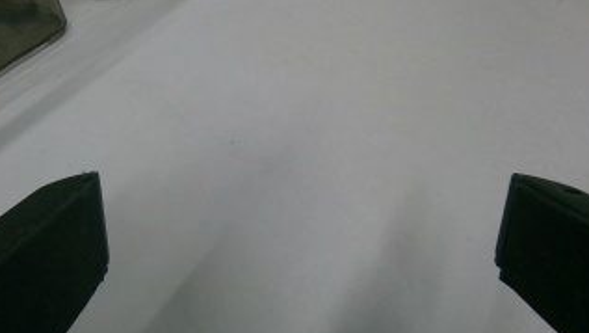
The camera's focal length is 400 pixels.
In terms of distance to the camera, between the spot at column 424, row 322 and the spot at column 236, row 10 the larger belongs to the spot at column 236, row 10.
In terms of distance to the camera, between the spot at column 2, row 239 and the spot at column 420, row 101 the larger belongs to the spot at column 420, row 101.
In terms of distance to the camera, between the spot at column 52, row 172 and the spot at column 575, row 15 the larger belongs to the spot at column 575, row 15.
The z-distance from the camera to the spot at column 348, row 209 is 143 mm.
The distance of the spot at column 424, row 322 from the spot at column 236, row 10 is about 161 mm.
